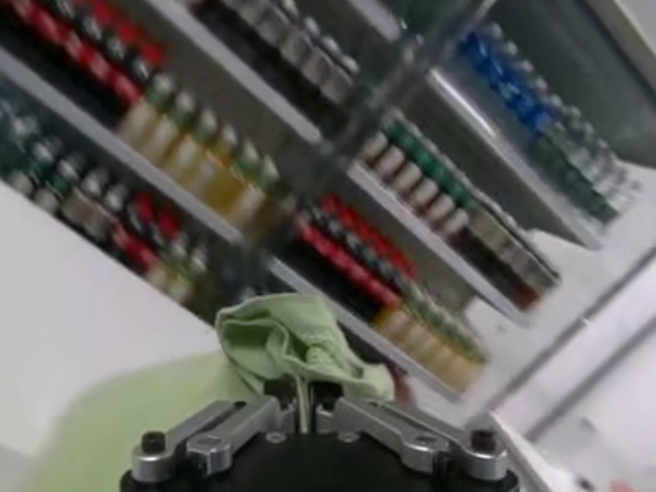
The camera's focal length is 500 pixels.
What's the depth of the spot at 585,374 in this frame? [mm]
2696mm.
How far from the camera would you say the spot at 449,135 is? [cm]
176.2cm.
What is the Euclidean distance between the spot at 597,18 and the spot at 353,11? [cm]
64.9cm.
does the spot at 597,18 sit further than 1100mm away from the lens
Yep.
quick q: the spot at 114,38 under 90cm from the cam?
Nope.
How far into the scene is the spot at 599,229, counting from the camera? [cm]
177.4cm.
